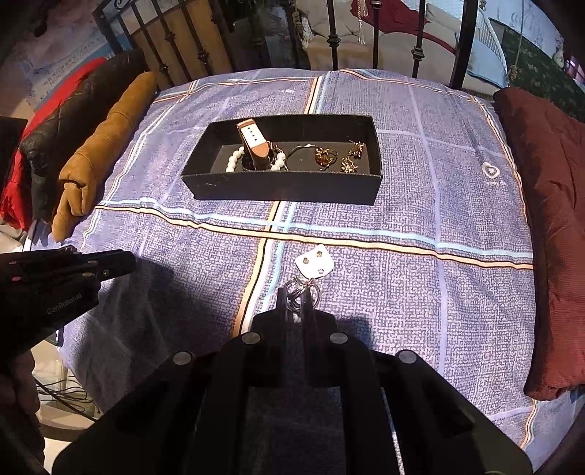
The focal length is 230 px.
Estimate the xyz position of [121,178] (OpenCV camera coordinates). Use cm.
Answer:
(-28.6, -9.7, 29.2)

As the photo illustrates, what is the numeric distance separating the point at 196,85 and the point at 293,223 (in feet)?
1.421

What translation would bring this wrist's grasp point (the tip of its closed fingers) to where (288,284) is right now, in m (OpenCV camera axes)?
(-0.003, 0.003, 0.052)

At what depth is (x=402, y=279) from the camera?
16.7 centimetres

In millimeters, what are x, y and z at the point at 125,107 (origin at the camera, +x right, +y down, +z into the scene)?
(-357, -276, 323)

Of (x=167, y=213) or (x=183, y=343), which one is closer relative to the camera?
(x=183, y=343)

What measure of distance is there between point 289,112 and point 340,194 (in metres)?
0.177

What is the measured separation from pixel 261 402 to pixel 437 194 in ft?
0.822

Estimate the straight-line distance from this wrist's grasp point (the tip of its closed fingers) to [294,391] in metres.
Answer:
0.078

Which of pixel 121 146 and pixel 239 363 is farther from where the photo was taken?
pixel 121 146

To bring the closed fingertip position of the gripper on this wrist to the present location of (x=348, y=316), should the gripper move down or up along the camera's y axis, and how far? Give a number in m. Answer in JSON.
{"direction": "down", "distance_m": 0.025}

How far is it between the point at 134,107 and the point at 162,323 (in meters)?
0.468

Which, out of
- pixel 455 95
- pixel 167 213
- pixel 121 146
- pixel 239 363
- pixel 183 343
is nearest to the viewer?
pixel 239 363

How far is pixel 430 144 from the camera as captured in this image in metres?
0.230

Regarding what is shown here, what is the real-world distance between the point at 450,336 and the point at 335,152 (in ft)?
0.726

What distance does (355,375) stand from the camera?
6.0 cm

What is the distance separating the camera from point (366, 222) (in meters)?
0.200

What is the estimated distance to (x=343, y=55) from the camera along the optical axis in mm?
756

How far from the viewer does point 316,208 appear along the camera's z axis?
216mm

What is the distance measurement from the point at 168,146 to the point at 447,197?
1.282ft

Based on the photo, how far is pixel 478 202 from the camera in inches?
7.27

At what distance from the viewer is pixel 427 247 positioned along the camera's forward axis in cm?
17.7

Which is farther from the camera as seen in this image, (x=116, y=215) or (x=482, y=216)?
(x=116, y=215)

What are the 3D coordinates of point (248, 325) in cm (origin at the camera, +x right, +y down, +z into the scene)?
(-3.4, 7.1, 16.6)

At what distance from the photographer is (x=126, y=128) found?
330 mm

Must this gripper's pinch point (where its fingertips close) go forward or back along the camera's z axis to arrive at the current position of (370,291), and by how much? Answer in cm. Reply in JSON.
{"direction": "forward", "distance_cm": 3.7}

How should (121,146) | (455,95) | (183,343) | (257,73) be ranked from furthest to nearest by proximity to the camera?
(257,73)
(121,146)
(455,95)
(183,343)
